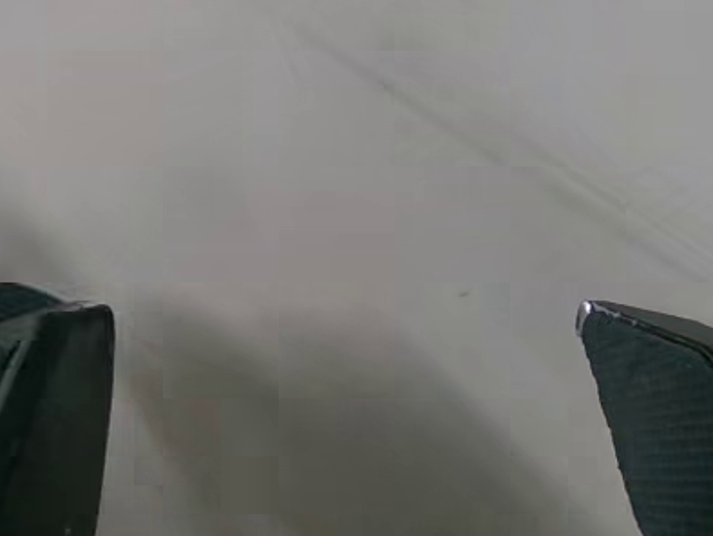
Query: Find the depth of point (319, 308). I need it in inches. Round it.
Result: 5 in
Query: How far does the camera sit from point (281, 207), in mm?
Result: 133 mm
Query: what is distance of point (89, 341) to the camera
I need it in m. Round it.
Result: 0.08 m
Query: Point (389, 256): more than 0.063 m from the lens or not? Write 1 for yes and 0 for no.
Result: 1
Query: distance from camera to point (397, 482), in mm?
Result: 109 mm
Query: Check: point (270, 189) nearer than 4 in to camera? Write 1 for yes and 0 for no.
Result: 0
